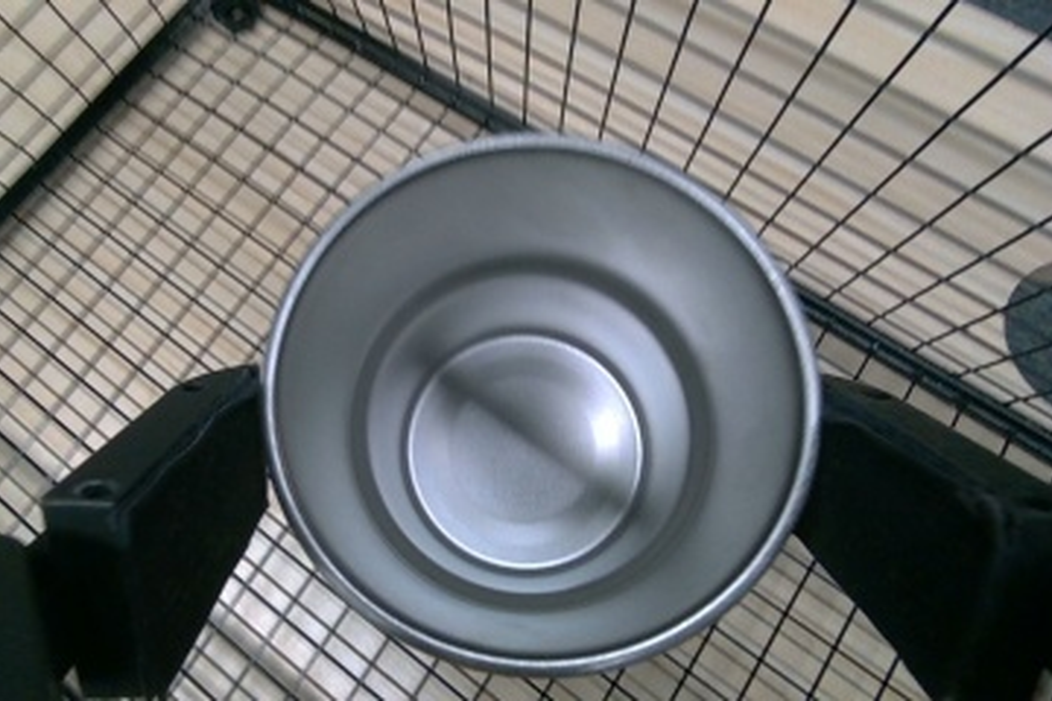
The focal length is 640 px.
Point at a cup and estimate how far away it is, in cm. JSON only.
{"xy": [527, 439], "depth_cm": 10.6}
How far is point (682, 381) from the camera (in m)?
0.10
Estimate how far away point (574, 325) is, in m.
0.10
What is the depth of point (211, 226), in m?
0.20
